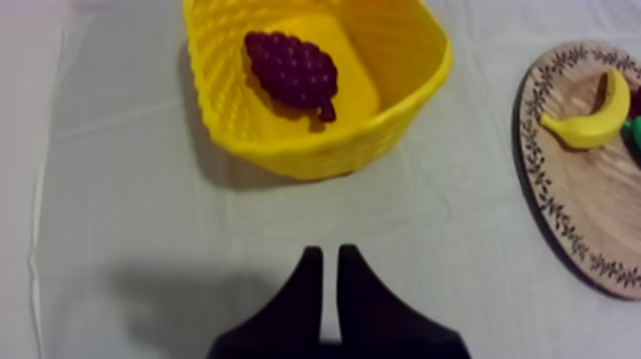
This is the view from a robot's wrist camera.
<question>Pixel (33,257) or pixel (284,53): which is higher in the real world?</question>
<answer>It's pixel (284,53).</answer>
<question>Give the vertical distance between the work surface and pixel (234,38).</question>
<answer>It's 3 cm up.</answer>
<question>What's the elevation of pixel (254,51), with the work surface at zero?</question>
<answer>It's 4 cm up.</answer>
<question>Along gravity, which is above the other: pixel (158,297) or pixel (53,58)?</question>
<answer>It's pixel (53,58).</answer>
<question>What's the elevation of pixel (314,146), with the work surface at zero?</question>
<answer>Its height is 11 cm.</answer>
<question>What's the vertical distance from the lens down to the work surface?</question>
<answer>The camera is at 33 cm.</answer>
